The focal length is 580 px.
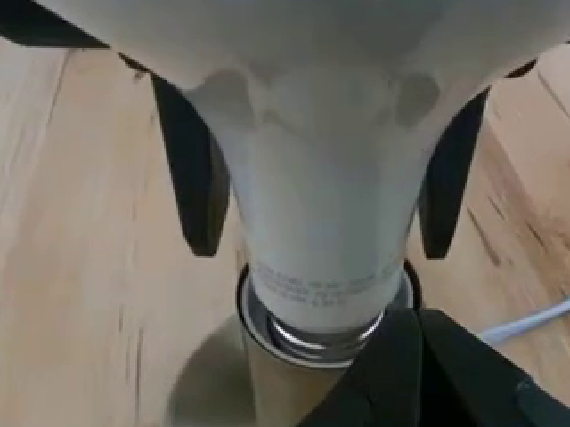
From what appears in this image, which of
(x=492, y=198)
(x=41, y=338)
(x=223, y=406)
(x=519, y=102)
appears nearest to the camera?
(x=223, y=406)

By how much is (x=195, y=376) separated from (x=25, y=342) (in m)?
0.06

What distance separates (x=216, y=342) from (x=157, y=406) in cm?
2.9

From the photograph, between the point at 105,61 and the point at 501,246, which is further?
the point at 105,61

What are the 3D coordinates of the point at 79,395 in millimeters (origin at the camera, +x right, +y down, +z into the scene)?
(-67, 61, 200)

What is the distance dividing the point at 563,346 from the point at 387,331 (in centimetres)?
14.3

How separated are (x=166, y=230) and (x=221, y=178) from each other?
0.427 ft

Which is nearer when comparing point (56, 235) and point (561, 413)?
point (561, 413)

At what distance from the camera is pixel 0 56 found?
0.36m

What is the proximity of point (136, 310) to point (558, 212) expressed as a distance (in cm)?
18.4

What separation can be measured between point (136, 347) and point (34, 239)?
7.4 cm

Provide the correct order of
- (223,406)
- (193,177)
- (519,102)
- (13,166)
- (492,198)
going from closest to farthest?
(193,177) → (223,406) → (492,198) → (13,166) → (519,102)

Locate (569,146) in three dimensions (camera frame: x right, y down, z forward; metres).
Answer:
(0.147, -0.035, 0.282)

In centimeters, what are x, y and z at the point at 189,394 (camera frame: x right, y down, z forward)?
(-3.1, 6.1, 19.7)

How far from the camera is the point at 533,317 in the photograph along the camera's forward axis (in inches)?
8.20

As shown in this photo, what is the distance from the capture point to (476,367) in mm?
75

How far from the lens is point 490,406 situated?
6.4cm

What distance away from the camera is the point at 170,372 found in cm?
20.4

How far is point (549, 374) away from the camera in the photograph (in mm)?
192

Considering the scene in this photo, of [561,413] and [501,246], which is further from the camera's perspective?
[501,246]

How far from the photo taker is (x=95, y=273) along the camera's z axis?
237 millimetres

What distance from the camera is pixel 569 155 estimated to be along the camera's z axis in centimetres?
27.6

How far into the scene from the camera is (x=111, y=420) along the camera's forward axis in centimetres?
19.3
